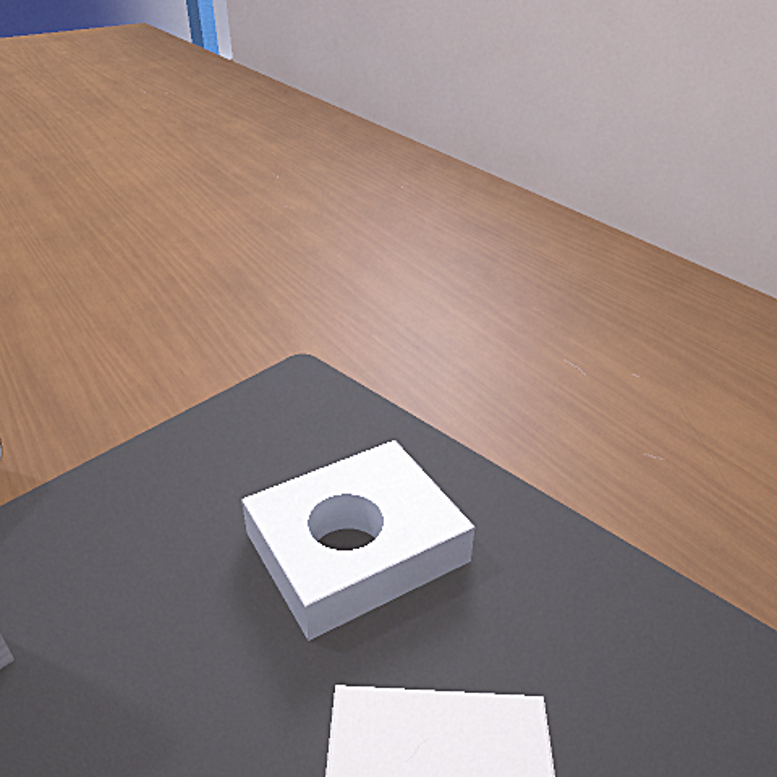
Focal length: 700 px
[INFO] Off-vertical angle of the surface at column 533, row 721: 90°
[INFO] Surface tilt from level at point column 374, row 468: 0°
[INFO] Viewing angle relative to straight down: 53°
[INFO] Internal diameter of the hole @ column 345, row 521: 3 centimeters
